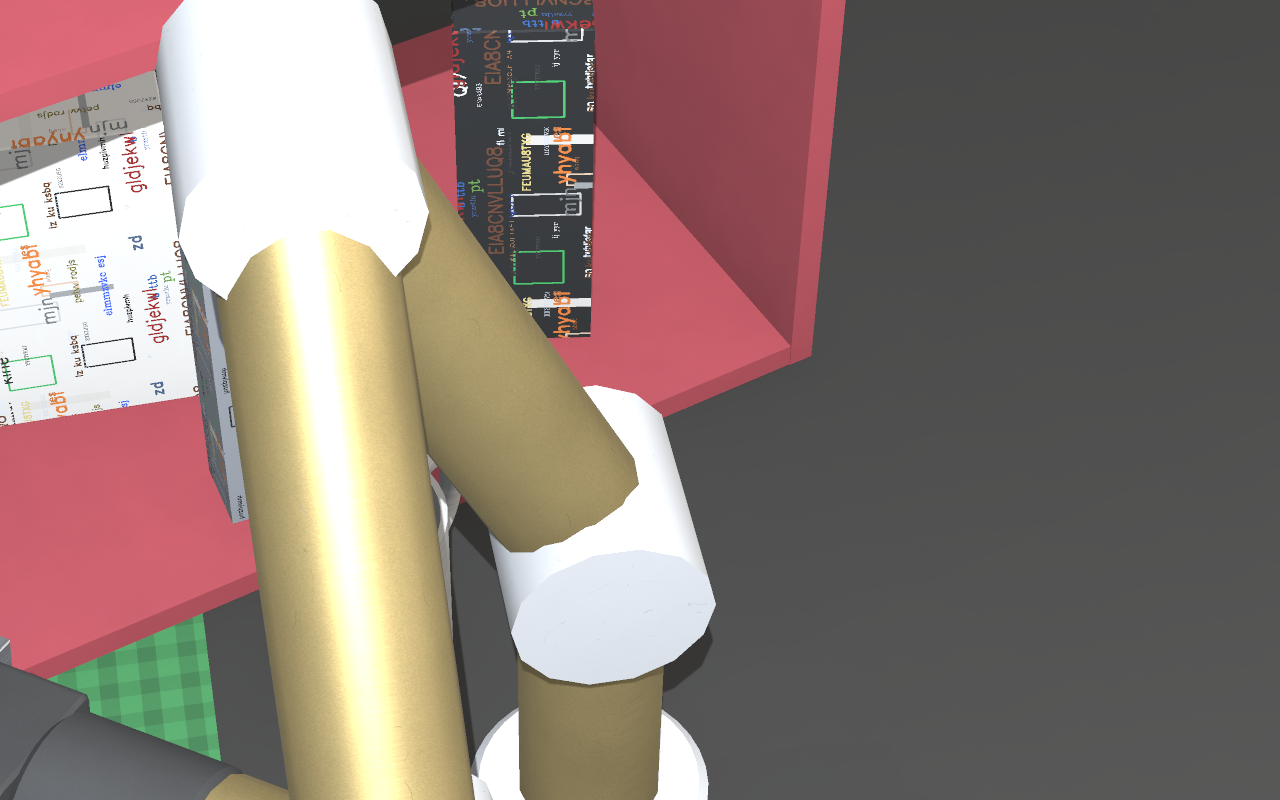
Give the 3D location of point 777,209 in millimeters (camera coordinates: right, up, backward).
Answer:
(65, 90, -1307)

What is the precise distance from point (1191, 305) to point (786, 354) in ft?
0.696

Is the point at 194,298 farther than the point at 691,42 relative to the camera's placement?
No

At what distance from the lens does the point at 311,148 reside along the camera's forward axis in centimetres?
81.5

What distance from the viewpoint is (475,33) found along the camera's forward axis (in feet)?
3.965

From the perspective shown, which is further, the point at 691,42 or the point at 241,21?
the point at 691,42

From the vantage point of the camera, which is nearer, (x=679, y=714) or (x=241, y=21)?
(x=241, y=21)

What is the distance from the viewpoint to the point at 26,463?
1285mm

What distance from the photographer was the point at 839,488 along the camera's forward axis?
1.304 meters

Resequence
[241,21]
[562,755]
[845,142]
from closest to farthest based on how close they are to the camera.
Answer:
[241,21] → [562,755] → [845,142]

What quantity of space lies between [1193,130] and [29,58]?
0.709 metres

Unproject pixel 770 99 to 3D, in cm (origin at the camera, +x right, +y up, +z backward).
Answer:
(6.0, 13.8, -127.1)

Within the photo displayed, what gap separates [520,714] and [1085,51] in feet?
2.007

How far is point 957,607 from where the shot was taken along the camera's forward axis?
1256 mm

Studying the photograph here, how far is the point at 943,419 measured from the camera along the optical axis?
4.385 ft

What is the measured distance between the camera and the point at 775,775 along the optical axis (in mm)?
1190

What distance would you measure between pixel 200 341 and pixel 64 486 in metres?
0.125

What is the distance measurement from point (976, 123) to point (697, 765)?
1.569 ft

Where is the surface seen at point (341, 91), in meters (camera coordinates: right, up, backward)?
(-0.089, 0.092, -0.829)

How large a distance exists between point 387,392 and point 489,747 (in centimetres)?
33.6

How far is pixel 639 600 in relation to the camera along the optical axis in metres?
1.000

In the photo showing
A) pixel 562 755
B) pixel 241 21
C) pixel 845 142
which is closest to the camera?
pixel 241 21

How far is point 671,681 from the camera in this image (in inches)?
48.17
